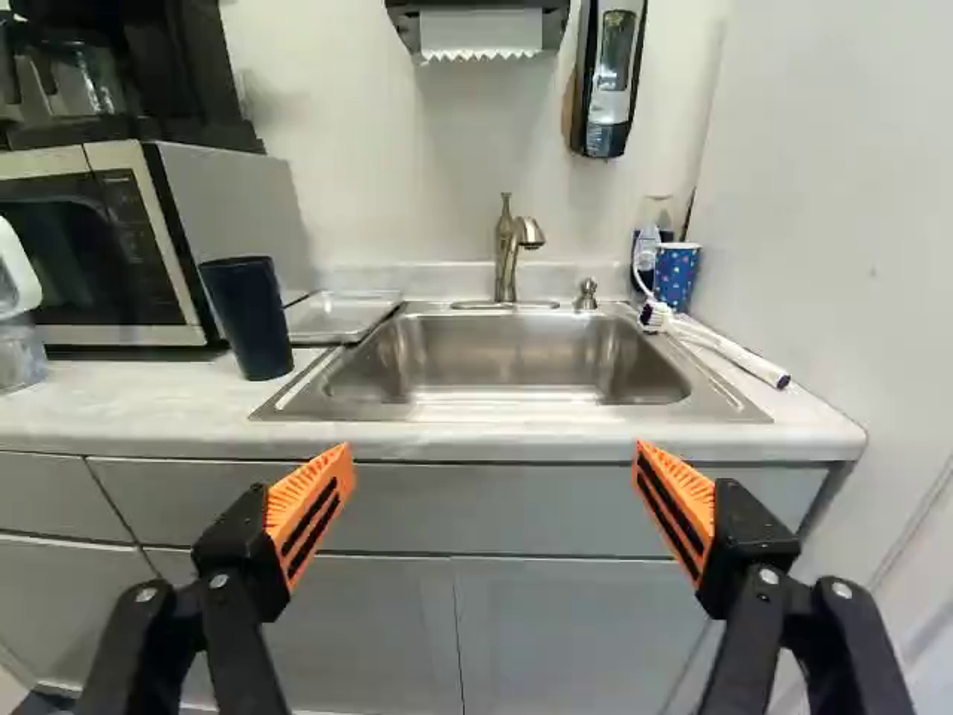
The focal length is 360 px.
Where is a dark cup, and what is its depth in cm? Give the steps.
Location: (243, 283)
Edges: (234, 258), (262, 379)
Apparent size = √((262 − 234)² + (379 − 258)²) = 124 px
True size ≈ 17.3 cm
Depth = focal length × true size ÷ apparent size = 360 × 17.3 ÷ 124 = 50.2 cm
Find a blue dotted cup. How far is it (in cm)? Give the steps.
Location: (676, 261)
Edges: (656, 272), (694, 278)
Apparent size = √((694 − 656)² + (278 − 272)²) = 38 px
True size ≈ 7.8 cm
Depth = focal length × true size ÷ apparent size = 360 × 7.8 ÷ 38 = 73.9 cm
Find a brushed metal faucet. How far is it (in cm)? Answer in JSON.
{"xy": [521, 231], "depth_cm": 61.7}
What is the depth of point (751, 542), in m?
0.110
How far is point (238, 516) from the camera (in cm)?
11.9
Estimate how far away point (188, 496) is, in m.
0.461
